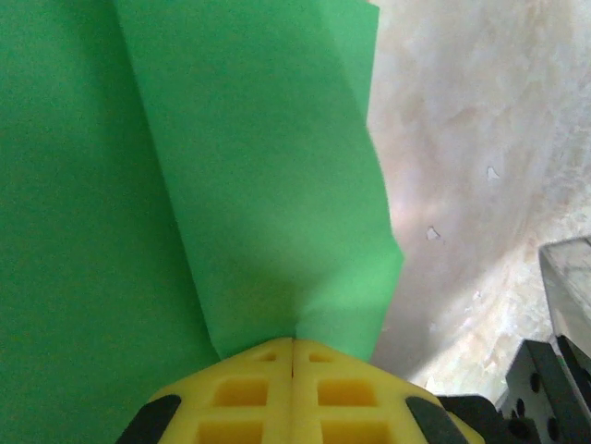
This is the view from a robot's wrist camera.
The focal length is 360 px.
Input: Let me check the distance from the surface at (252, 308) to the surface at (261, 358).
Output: 1.2 cm.
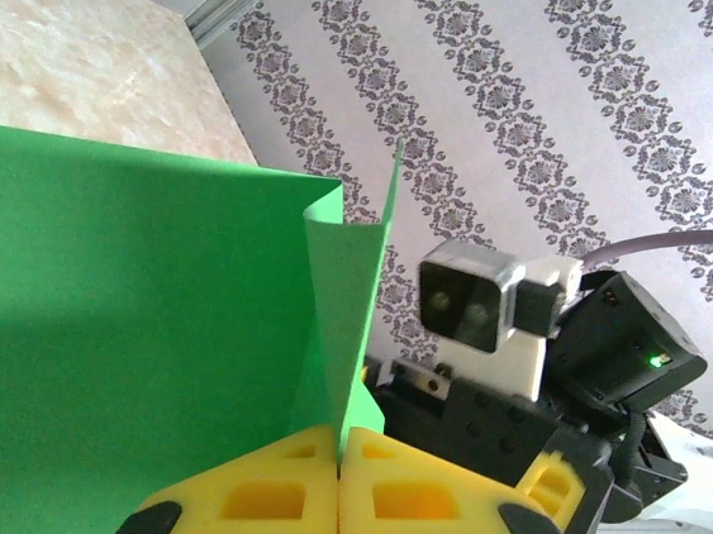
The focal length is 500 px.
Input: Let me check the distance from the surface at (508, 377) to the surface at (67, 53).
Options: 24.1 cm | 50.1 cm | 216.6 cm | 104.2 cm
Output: 50.1 cm
